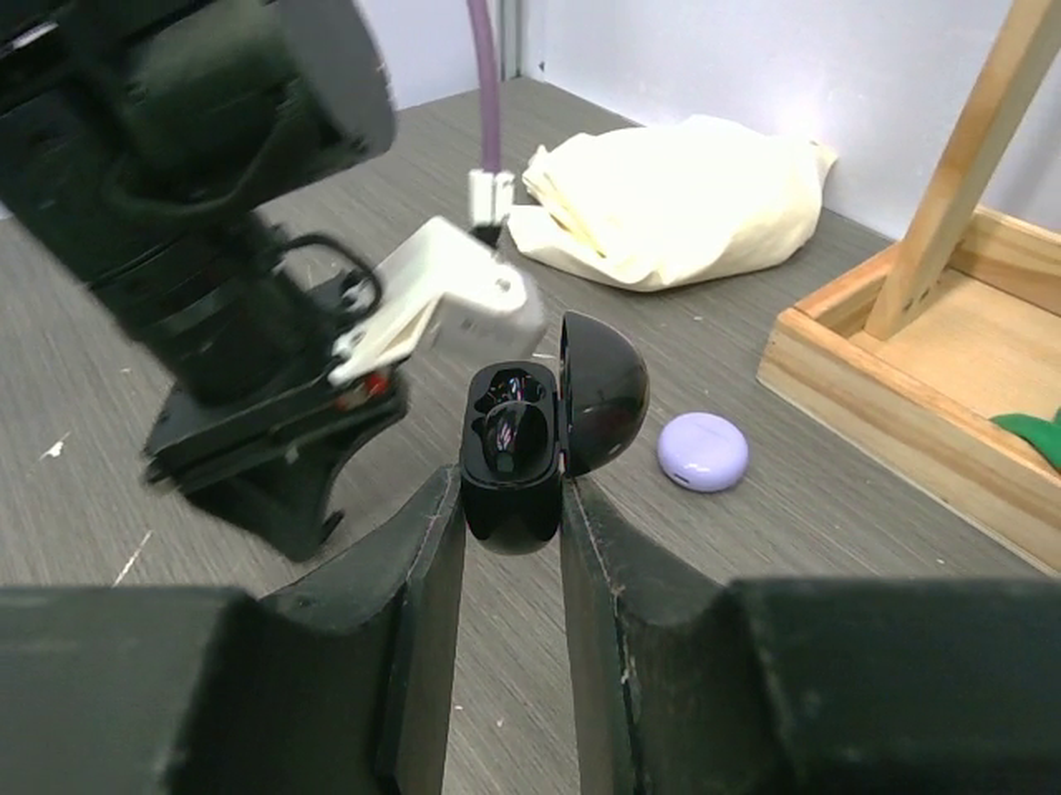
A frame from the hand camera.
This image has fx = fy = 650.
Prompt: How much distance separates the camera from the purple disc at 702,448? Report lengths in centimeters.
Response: 34.9

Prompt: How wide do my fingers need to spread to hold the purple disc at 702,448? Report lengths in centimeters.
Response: 4.7

